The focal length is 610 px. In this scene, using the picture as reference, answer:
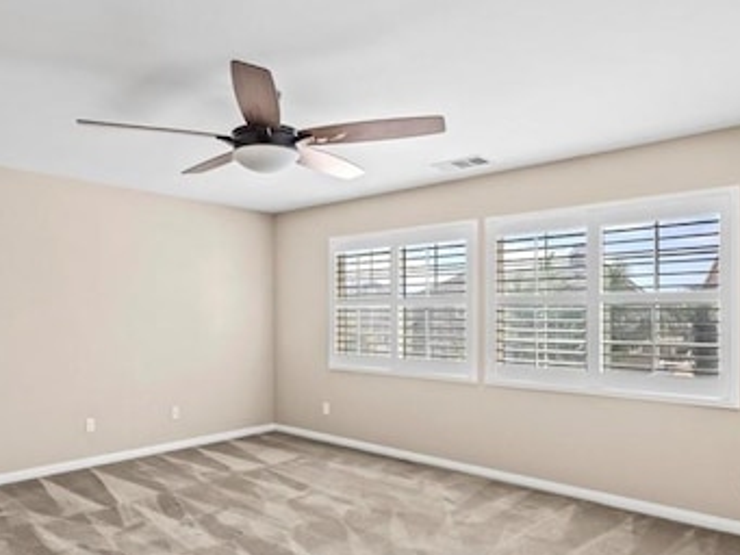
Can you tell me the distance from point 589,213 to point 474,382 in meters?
1.62

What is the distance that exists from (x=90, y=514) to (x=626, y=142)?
14.4 ft

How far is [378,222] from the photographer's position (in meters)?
5.94

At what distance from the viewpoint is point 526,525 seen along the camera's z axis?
12.8 feet

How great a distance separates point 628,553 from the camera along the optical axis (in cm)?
351

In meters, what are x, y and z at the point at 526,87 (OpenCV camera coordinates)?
(0.79, -0.97, 3.29)

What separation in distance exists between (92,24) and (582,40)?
205 centimetres

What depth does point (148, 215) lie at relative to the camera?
5580mm

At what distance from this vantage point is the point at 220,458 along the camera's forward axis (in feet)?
17.7

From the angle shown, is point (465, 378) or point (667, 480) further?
point (465, 378)

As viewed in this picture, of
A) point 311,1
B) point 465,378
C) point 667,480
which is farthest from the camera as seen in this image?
point 465,378

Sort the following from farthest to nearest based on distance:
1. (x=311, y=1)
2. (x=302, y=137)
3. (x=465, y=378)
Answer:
1. (x=465, y=378)
2. (x=302, y=137)
3. (x=311, y=1)

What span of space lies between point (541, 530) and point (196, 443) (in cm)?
342

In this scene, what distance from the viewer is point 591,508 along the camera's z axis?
428cm

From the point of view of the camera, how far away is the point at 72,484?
14.7 ft

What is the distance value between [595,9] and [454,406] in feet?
11.5

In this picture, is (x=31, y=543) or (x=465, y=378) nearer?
(x=31, y=543)

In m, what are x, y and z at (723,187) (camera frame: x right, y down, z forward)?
(2.18, -0.55, 4.07)

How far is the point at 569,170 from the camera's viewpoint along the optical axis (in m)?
4.76

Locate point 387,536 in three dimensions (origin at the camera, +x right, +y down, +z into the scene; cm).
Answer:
(9, 158, 366)

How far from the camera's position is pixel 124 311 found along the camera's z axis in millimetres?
5359

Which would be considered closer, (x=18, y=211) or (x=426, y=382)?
(x=18, y=211)

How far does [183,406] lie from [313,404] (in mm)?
1364
